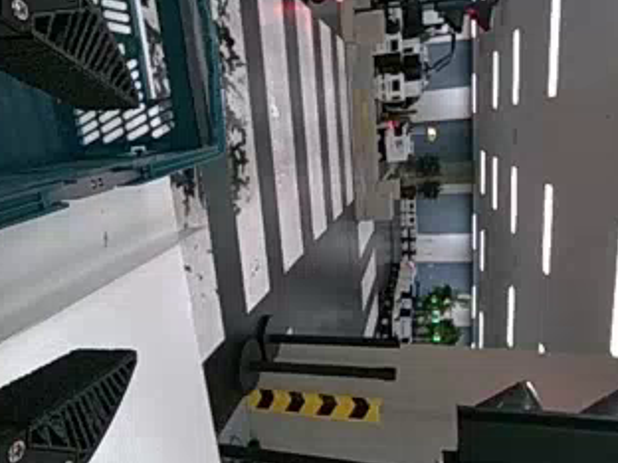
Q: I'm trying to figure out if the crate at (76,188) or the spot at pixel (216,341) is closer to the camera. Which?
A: The crate at (76,188)
